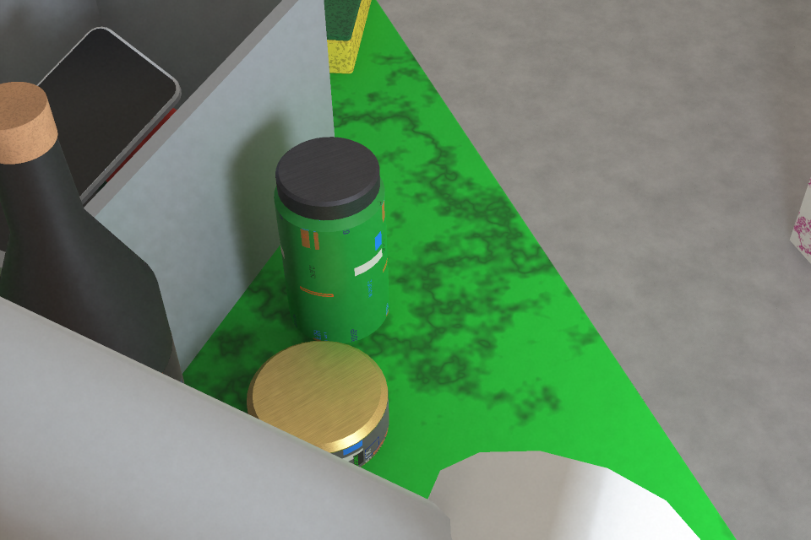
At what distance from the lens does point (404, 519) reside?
270 mm

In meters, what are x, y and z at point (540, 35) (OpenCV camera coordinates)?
(0.306, -0.535, 2.520)

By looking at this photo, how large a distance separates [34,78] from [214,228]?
0.203 metres

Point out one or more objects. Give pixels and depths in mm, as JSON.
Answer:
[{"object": "jar", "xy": [333, 239], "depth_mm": 655}]

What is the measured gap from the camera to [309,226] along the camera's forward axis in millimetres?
652

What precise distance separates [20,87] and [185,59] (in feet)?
1.317

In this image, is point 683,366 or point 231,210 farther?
point 683,366

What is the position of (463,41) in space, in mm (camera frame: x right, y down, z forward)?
(131, -517, 2506)

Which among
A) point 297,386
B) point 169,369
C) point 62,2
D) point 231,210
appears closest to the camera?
point 169,369

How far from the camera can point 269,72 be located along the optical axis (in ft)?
2.304

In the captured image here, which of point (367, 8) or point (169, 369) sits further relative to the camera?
point (367, 8)

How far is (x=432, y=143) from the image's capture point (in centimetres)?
87.3

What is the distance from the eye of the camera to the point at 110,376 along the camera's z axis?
28.6 centimetres

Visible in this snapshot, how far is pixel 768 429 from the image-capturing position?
1770 mm

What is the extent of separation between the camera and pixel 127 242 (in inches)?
24.02

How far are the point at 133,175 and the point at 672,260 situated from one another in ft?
5.140

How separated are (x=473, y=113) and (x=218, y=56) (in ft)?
5.100

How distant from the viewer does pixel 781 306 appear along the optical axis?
76.66 inches
